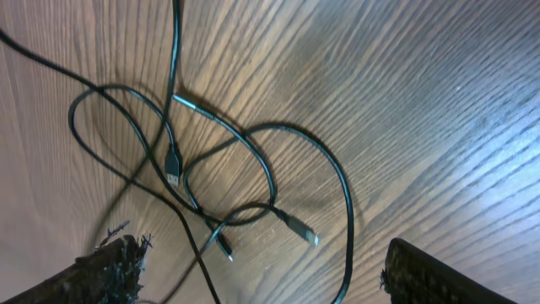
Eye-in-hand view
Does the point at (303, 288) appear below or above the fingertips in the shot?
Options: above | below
below
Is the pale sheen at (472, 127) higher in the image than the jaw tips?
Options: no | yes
yes
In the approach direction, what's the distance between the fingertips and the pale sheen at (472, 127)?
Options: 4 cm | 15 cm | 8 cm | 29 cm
8 cm
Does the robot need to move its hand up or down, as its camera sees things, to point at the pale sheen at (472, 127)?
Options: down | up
up
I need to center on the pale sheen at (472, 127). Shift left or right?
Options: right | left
right
